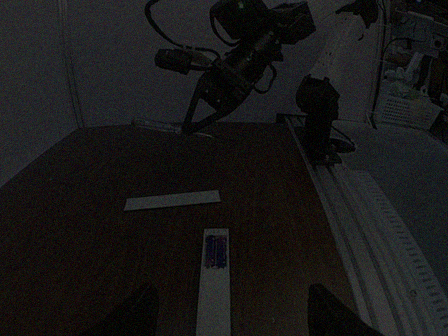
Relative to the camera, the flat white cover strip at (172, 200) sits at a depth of 35.7cm.
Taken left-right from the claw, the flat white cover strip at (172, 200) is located 9.3cm to the left.
